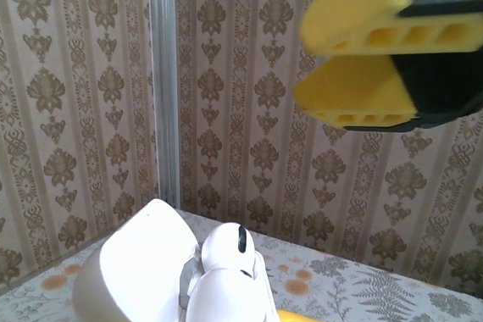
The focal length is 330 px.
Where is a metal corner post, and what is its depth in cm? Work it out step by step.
Pixel: (171, 175)
Edges: (155, 104), (177, 103)
Apparent size = √((177 - 155)² + (104 - 103)²) = 22 px
Actual size ≈ 5.2 cm
Depth = focal length × actual size / apparent size = 330 × 5.2 / 22 = 78.0 cm
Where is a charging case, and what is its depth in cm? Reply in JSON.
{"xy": [128, 298], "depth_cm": 5.2}
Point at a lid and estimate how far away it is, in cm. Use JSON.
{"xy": [142, 258], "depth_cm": 6.4}
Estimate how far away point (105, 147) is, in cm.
68.8
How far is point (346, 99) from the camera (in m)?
0.174
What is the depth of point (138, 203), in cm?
82.1
